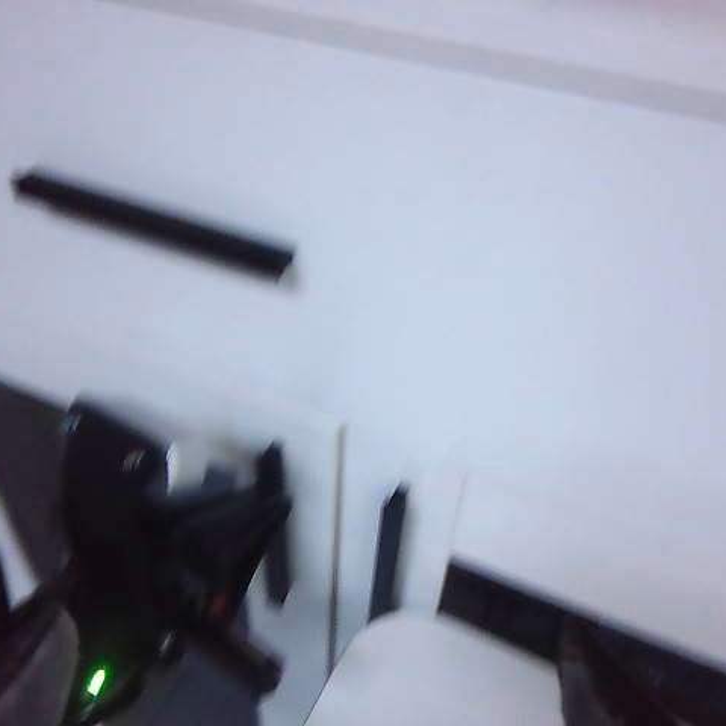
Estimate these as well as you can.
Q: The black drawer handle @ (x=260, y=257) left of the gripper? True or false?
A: True
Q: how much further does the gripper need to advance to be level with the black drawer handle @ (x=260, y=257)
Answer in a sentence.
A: Along the tool axis, the black drawer handle @ (x=260, y=257) sits beyond the tool tip by 0.211 metres.
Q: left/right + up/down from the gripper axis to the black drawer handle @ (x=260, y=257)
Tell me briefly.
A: You'd move 0.046 metres to the left and 0.035 metres down.
